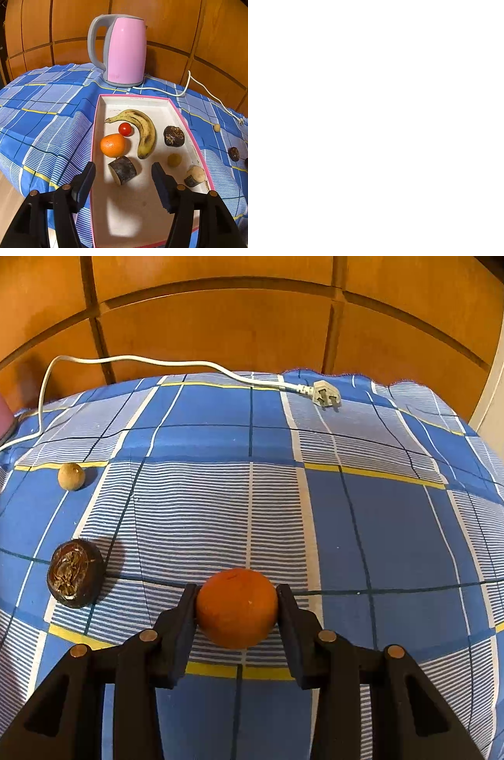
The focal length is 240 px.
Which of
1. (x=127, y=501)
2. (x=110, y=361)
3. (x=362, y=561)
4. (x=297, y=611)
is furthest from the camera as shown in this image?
(x=110, y=361)

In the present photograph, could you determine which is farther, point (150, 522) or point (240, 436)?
point (240, 436)

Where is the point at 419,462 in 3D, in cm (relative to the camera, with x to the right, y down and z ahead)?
(18.7, -5.5, 21.6)

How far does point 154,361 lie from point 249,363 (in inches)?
5.82

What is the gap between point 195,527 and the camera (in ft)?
0.507

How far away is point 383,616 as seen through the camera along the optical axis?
11.9 centimetres

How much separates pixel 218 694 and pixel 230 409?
255 mm

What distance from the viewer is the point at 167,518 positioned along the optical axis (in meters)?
0.159

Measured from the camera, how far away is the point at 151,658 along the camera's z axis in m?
0.062

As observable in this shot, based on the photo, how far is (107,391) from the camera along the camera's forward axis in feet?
0.988

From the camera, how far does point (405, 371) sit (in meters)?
0.313

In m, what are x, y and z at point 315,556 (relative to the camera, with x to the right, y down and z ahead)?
(0.040, 0.030, 0.144)

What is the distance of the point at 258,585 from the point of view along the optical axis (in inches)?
3.97

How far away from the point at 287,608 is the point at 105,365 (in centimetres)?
47.4

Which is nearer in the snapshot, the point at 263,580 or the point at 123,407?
the point at 263,580

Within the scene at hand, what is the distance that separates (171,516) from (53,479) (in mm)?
155

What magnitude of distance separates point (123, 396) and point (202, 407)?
0.452 ft

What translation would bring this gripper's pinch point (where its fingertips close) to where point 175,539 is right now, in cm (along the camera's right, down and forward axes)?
(-4.2, -2.6, 2.2)

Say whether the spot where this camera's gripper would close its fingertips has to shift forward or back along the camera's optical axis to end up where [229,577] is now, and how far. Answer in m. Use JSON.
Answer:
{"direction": "back", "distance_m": 0.021}

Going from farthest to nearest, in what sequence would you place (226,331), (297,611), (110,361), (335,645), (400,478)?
(226,331) → (110,361) → (400,478) → (297,611) → (335,645)

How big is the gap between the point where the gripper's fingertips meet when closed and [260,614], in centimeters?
3.5

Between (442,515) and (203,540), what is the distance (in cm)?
21.2

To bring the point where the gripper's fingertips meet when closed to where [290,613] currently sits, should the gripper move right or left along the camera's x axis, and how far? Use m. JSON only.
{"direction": "right", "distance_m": 0.023}

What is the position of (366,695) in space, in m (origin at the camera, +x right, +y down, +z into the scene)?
(0.067, 0.102, 0.090)

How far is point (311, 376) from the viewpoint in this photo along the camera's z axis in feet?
1.071

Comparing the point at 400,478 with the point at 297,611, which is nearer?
the point at 297,611

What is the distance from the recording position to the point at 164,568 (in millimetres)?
135
